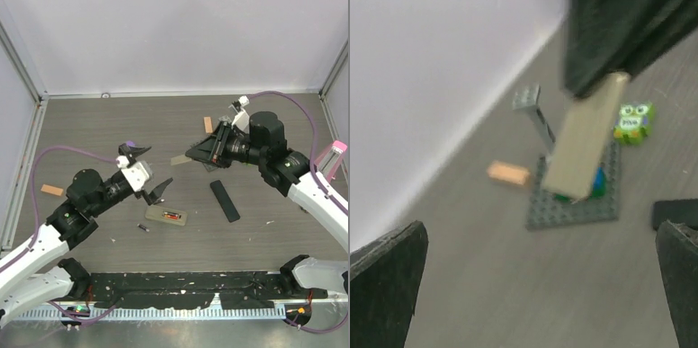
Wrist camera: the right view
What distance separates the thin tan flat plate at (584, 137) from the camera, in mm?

165 mm.

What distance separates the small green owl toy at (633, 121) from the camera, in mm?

554 mm.

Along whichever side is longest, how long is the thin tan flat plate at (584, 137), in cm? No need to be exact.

5 cm.

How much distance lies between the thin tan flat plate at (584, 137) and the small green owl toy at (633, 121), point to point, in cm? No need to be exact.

41 cm.

